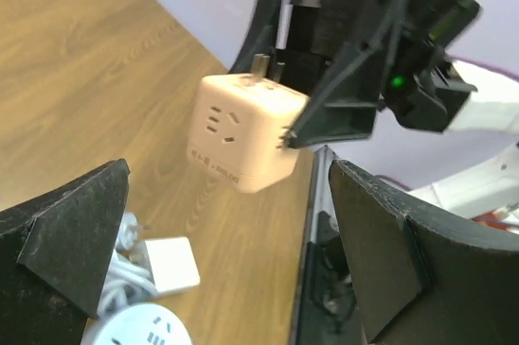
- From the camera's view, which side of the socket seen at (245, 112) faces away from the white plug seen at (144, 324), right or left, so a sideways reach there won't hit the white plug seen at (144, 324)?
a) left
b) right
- b
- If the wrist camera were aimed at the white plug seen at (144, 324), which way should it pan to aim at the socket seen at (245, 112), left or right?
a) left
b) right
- b
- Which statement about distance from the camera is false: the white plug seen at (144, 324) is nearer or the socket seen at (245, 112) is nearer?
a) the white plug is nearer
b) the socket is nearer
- a
